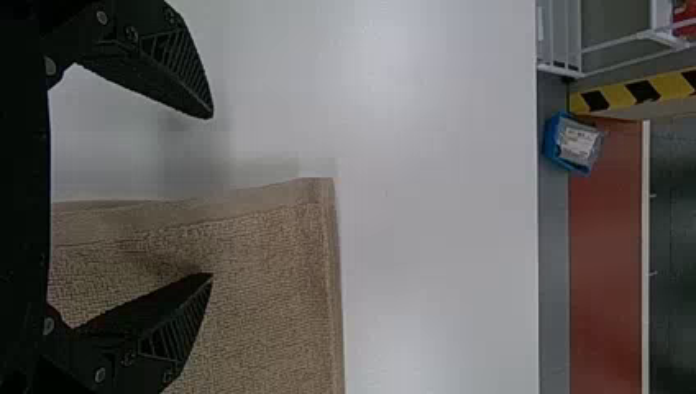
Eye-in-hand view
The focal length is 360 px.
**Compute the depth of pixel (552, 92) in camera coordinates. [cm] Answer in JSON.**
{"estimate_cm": 172.9}

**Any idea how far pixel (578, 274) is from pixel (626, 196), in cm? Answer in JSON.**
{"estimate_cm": 68.7}

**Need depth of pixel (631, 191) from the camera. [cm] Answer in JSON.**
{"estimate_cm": 223.4}

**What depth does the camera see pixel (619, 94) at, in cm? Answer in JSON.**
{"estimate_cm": 162.0}

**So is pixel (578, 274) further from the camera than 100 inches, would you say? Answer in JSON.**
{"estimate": false}

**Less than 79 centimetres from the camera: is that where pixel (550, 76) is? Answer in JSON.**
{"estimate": false}

